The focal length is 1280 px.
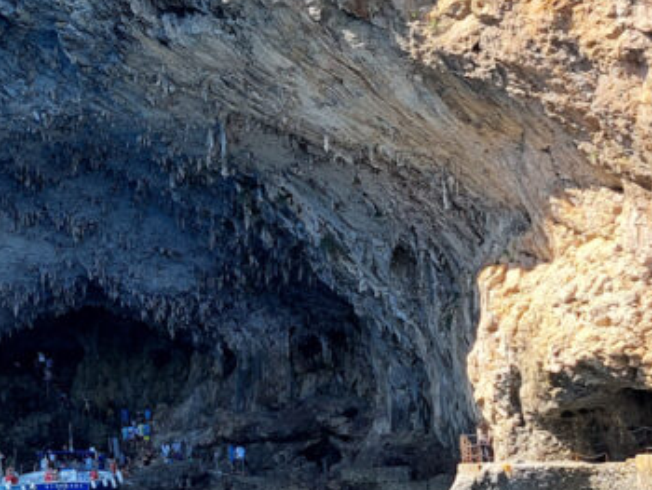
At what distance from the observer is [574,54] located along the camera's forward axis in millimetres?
25129

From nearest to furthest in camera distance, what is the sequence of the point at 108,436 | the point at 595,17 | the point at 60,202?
the point at 595,17, the point at 60,202, the point at 108,436

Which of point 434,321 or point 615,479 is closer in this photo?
point 615,479

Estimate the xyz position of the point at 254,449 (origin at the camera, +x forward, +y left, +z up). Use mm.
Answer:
(41695, 2342, -6553)

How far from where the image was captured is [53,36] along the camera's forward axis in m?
29.9

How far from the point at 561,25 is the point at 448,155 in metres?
5.19

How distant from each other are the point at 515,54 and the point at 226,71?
725 centimetres

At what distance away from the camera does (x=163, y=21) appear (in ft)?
93.7

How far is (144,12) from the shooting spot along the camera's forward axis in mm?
28459

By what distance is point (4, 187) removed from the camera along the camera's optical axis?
117 ft

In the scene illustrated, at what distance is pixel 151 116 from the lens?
3210cm

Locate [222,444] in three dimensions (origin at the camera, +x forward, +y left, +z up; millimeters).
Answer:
(41896, 3377, -6433)

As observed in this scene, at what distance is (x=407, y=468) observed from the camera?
3711cm

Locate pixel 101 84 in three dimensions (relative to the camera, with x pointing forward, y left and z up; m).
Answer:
(31.18, 5.55, 3.97)

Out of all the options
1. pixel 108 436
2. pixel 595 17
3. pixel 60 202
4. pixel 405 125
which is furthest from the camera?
pixel 108 436

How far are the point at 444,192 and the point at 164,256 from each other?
11.8m

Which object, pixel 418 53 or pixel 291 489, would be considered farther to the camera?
pixel 291 489

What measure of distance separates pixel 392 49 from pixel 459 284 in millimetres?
7400

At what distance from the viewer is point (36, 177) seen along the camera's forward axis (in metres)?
35.3

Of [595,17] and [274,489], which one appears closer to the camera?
[595,17]

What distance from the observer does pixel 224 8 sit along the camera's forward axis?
27.8 metres

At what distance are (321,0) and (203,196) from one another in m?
10.6

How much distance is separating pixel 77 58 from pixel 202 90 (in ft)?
10.3
